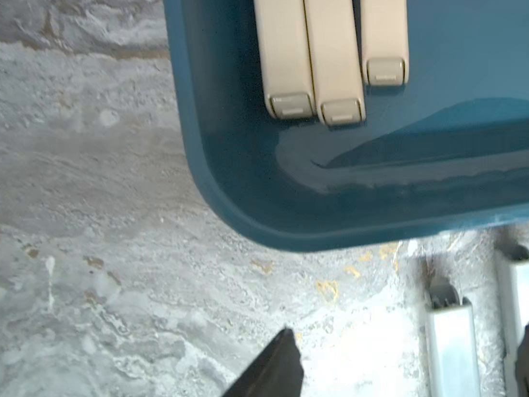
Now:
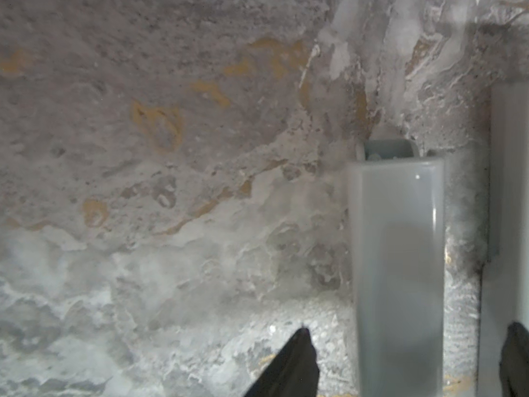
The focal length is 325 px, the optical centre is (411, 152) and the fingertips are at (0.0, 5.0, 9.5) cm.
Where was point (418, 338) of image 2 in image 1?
out of view
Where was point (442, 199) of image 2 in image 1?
[473, 318]
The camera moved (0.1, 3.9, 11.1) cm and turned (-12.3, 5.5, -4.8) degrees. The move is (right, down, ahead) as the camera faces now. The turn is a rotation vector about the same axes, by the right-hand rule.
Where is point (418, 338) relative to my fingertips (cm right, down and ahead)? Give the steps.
In image 1: out of view, so can't triangulate
Depth ≈ 9.7 cm
Right of the camera ≈ 0.2 cm
Down from the camera ≈ 5.2 cm
Offset = (right, down, depth) - fingertips = (0.2, 5.2, 9.7) - (0.0, 5.0, 9.5) = (0.2, 0.2, 0.2) cm
Between the fingers? yes
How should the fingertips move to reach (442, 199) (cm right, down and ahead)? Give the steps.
In image 1: (473, 318)
Lens distortion: small, but non-square pixels can throw off triangulation
Depth ≈ 9.1 cm
Right of the camera = (x - centre x) * depth / focal length = (442 - 411) * 9.1 / 325 = 0.9 cm
Down from the camera = (y - centre y) * depth / focal length = (199 - 152) * 9.1 / 325 = 1.3 cm
Offset = (right, down, depth) - fingertips = (0.9, 1.3, 9.1) - (0.0, 5.0, 9.5) = (0.9, -3.7, -0.4) cm
Between the fingers? no
